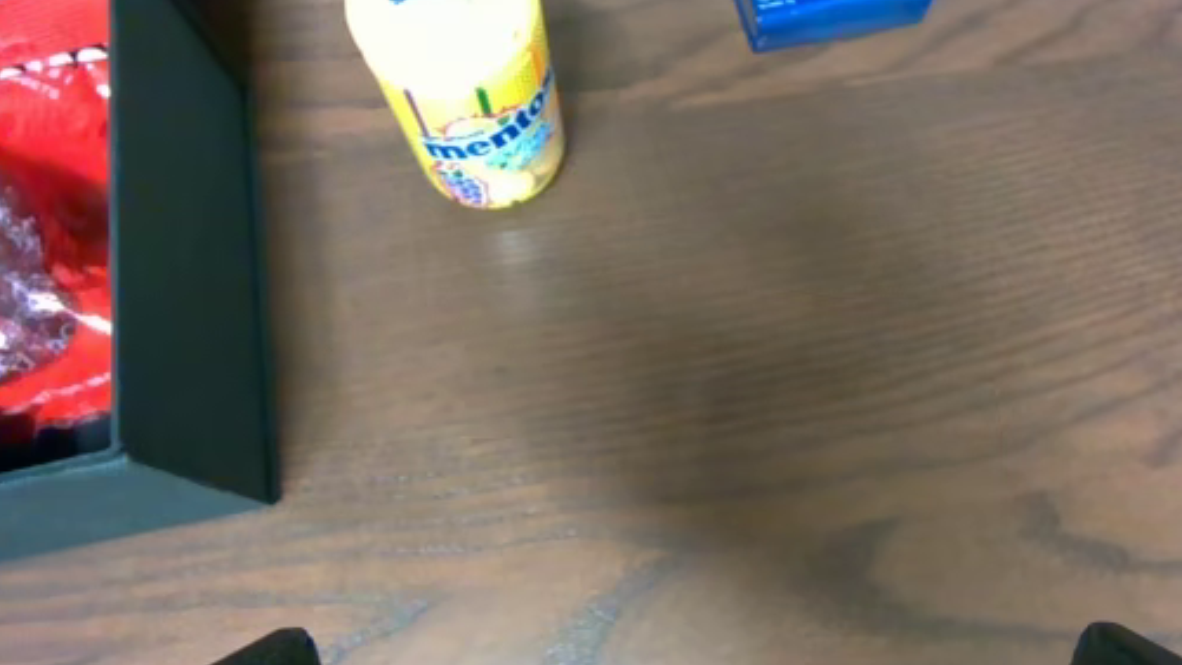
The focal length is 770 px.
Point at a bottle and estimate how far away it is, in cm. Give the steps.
Location: (468, 93)
Endpoints: (389, 103), (554, 75)
Size in the image = sqrt((554 - 389)**2 + (103 - 75)**2) = 167 px
True size ~ 5.3 cm
Distance = focal length * true size / size in the image = 770 * 5.3 / 167 = 24.4 cm
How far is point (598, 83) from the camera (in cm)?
31.7
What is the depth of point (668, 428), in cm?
27.6
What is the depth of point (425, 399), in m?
0.277
